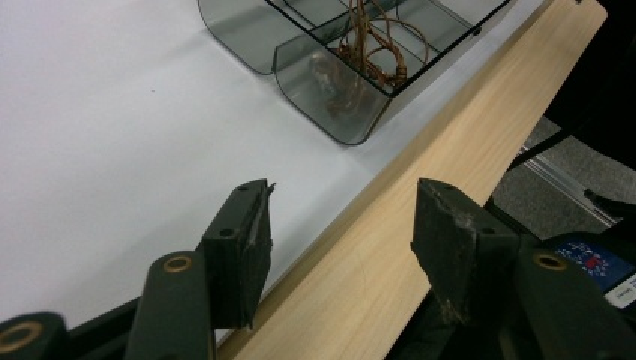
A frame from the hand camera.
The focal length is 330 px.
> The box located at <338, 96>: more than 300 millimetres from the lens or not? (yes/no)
No
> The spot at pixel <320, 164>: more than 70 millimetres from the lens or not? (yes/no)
Yes
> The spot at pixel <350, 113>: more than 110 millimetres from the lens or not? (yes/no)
Yes
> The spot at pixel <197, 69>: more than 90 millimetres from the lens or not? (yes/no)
Yes
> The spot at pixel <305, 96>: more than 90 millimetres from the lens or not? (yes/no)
Yes
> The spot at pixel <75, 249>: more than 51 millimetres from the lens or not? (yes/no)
Yes
